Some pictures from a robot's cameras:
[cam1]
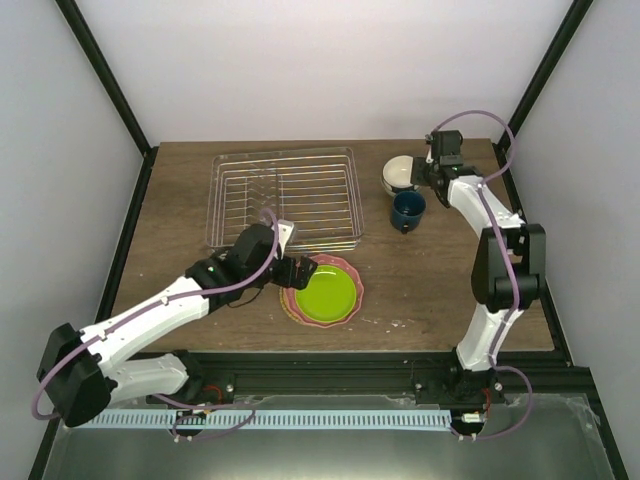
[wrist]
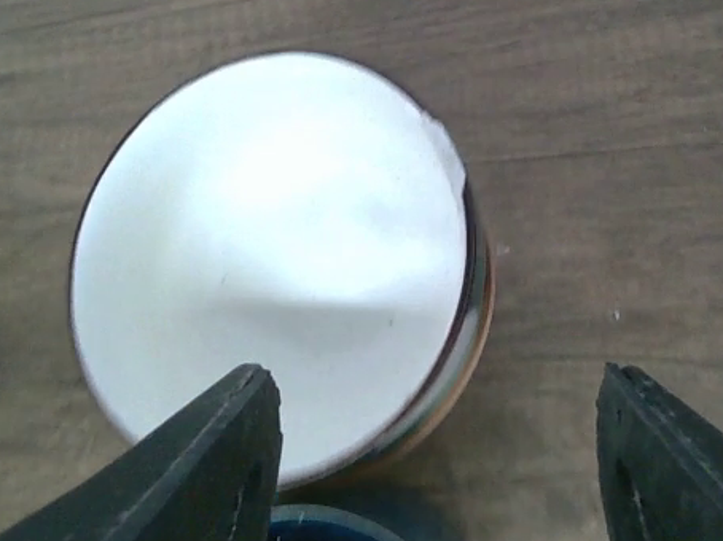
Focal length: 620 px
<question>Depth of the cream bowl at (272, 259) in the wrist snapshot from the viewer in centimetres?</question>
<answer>It's 16.8 centimetres away.</answer>
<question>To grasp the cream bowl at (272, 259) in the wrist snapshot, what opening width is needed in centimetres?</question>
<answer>Approximately 11.3 centimetres.</answer>
